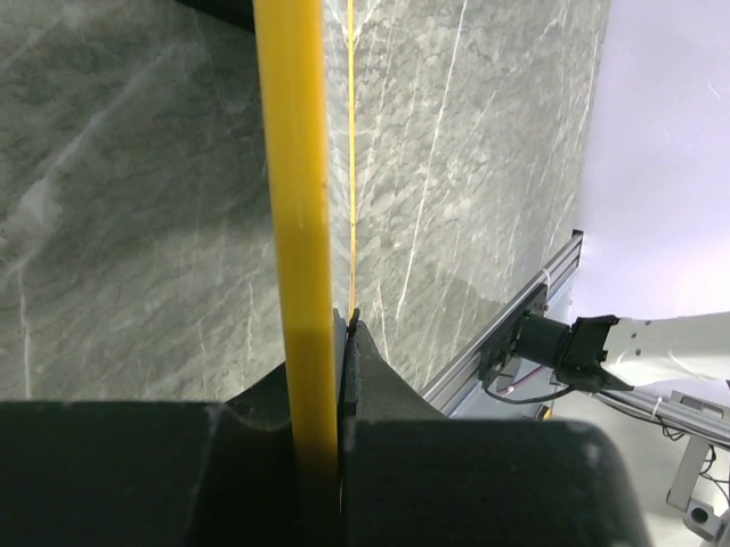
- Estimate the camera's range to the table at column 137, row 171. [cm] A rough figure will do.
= 18
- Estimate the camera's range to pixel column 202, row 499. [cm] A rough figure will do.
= 3
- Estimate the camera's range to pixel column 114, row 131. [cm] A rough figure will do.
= 17
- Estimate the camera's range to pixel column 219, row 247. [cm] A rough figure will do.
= 22
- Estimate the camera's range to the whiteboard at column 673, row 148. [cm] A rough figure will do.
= 65
